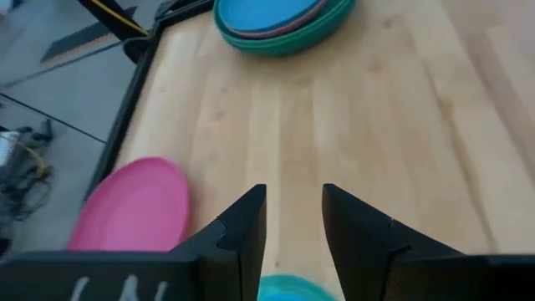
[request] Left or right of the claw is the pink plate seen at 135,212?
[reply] left
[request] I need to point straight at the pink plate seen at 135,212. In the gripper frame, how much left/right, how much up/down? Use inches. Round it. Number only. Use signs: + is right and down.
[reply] (-8, 6)
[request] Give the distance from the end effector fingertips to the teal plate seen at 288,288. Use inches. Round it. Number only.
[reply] 7
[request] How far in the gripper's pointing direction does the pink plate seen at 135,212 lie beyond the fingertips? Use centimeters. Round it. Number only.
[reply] 24
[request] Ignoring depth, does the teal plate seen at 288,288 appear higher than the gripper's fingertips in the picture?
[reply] no
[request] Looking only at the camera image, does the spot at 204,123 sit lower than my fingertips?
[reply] no
